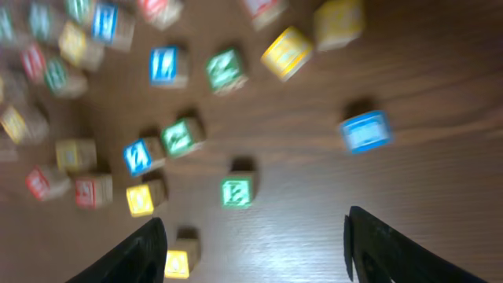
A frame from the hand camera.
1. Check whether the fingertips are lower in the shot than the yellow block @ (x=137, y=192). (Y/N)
Y
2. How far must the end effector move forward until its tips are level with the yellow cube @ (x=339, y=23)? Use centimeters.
17.6 cm
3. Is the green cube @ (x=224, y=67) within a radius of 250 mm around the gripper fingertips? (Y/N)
Y
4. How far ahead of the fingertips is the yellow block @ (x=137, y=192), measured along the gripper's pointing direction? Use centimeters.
16.3 cm
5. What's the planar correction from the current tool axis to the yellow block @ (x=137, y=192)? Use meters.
Left: 0.127 m and down: 0.102 m
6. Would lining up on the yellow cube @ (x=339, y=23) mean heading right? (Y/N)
Y
